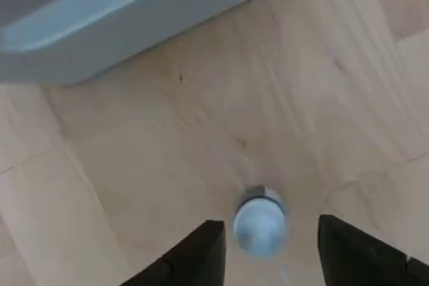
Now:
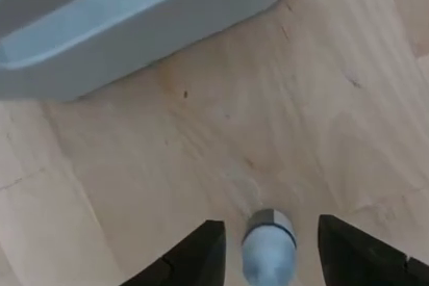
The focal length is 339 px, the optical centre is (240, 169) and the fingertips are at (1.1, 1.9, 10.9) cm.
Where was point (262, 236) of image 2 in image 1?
[254, 208]
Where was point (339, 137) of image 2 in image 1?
[326, 118]
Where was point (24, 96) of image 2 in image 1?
[28, 80]
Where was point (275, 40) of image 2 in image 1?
[265, 25]
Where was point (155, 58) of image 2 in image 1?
[152, 43]
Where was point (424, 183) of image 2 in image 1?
[404, 159]
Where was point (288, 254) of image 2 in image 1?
[279, 224]
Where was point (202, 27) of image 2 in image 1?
[197, 13]
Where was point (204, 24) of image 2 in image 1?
[199, 10]
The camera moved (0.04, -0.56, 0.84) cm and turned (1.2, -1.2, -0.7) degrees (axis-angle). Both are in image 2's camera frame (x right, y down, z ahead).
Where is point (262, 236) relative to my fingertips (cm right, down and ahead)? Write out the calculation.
In image 1: (254, 208)
Lens distortion: small
With the camera's turn undone = (254, 208) rotated by (-1.2, 1.2, 0.7) degrees = (261, 215)
Disparity in y = 215 - 236 = -21 px
Pixels from centre = 215 - 169 = 46 px
Depth = (focal length * move down - pixels from centre * move ahead) / disparity = (339 * (-0.56) - 46 * 0.84) / (-21) = (-189.84 - 38.64) / (-21) = -228.48 / (-21) = 10.9 cm
Right of the camera = (x - centre x) * depth / focal length = (262 - 240) * 10.9 / 339 = 0.7 cm
Down from the camera = (y - centre y) * depth / focal length = (236 - 169) * 10.9 / 339 = 2.2 cm
Offset = (right, down, depth) - fingertips = (0.7, 2.2, 10.9) - (1.1, 1.9, 10.9) = (-0.4, 0.3, 0.0) cm
Is that point where the fingertips would close? yes
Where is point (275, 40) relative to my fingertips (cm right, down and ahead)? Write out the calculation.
In image 1: (265, 25)
Lens distortion: small
With the camera's turn undone = (265, 25) rotated by (-1.2, 1.2, 0.7) degrees = (274, 33)
Disparity in y = 33 - 40 = -7 px, too small to triangulate
Depth ≈ 12.5 cm
Right of the camera = (x - centre x) * depth / focal length = (275 - 240) * 12.5 / 339 = 1.3 cm
Down from the camera = (y - centre y) * depth / focal length = (40 - 169) * 12.5 / 339 = -4.8 cm
Offset = (right, down, depth) - fingertips = (1.3, -4.8, 12.5) - (1.1, 1.9, 10.9) = (0.2, -6.7, 1.6) cm
Is that point where the fingertips would close? no
